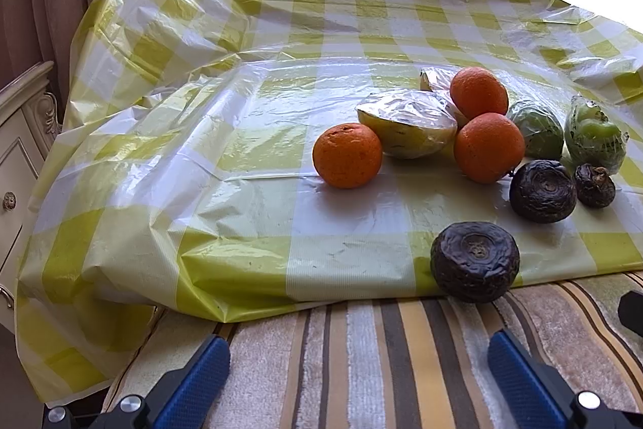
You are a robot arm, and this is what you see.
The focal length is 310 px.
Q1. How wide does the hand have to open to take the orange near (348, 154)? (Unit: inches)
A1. 1.4 in

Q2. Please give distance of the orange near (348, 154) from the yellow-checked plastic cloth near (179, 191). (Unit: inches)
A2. 3.7 in

